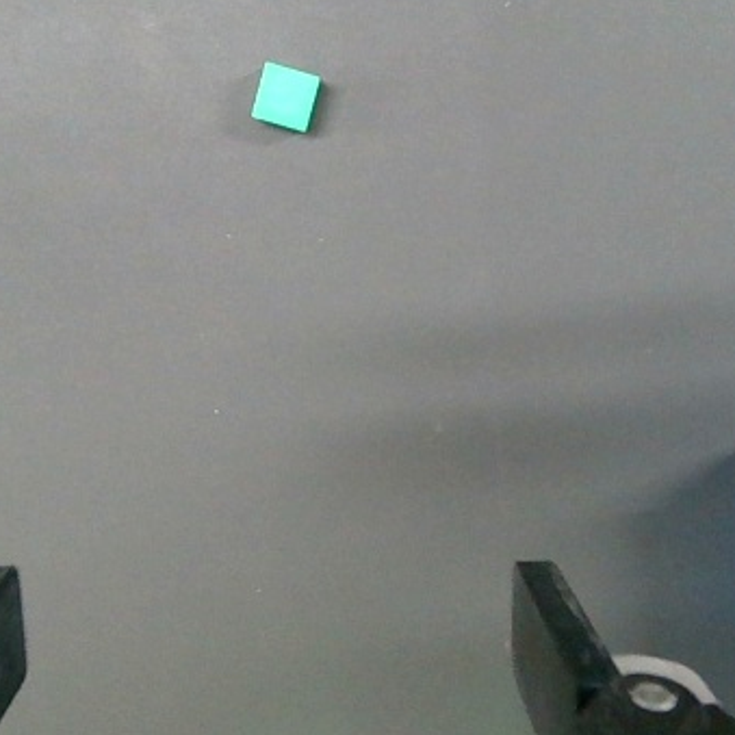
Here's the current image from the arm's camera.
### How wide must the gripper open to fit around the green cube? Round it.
The green cube: about 0.04 m.

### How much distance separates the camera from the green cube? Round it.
I'd estimate 0.54 m.

